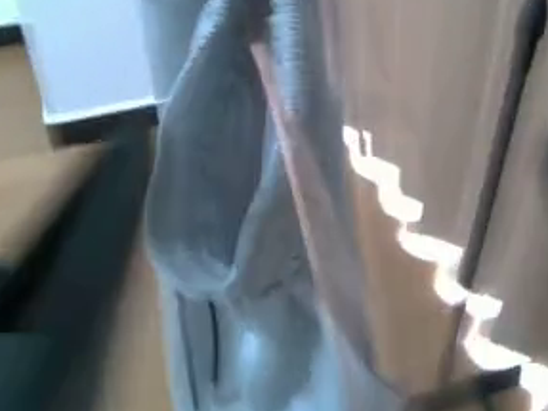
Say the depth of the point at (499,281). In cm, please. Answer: Around 122.6 cm.
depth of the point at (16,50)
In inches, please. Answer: 93.9 in from the camera.
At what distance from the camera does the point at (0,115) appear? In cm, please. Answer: I'd estimate 207.4 cm.
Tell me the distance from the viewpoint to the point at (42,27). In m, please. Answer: Approximately 1.714 m.
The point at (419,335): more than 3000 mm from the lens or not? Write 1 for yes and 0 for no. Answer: 0
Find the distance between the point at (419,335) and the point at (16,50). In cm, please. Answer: Around 188.5 cm, point to point.
